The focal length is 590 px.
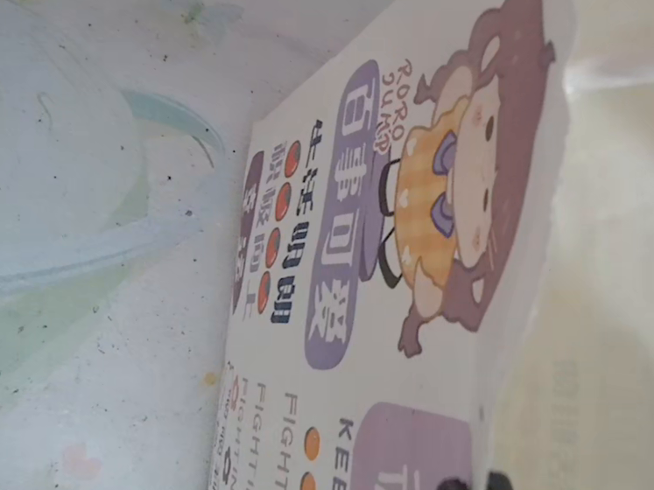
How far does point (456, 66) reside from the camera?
13.0cm

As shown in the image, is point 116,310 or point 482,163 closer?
point 482,163

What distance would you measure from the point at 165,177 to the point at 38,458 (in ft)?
0.42

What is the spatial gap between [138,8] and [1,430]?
0.20 m

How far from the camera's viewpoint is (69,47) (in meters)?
0.33

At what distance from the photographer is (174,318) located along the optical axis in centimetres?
32.8

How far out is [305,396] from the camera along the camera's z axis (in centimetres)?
19.4

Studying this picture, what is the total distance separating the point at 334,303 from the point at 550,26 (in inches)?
4.17

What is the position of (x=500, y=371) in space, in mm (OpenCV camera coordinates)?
(28, 19, 93)

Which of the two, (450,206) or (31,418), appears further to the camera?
(31,418)

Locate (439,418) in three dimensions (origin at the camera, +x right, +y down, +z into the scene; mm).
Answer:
(22, 30, 112)

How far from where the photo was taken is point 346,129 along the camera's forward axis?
19.4 centimetres

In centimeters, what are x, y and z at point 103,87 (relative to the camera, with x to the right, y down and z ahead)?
(-10.8, -7.7, 33.4)

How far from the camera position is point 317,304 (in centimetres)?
19.5

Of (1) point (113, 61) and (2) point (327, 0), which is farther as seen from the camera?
(2) point (327, 0)

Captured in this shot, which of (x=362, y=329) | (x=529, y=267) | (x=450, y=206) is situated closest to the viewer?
(x=529, y=267)

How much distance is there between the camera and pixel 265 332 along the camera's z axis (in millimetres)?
247

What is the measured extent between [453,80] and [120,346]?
0.775 ft

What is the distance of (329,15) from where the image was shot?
15.08 inches

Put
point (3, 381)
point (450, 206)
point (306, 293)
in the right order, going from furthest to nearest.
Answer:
point (3, 381) → point (306, 293) → point (450, 206)

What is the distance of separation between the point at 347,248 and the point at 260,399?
8.6cm

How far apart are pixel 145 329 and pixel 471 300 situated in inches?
9.56

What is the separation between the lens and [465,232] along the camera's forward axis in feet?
0.37
